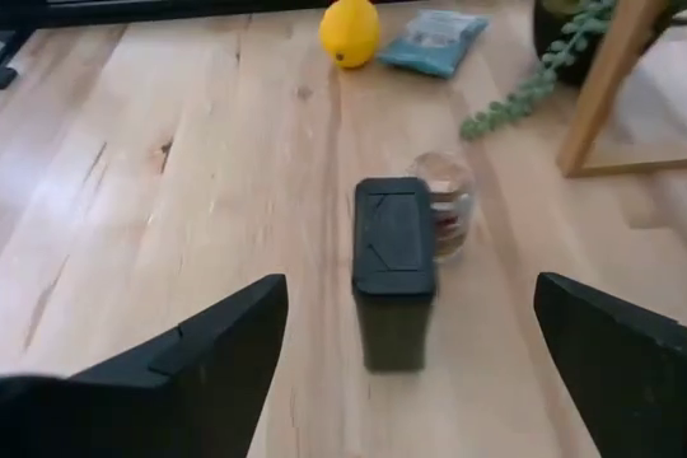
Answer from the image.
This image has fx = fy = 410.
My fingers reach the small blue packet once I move 1 inch to the right, 3 inches up and 11 inches forward.
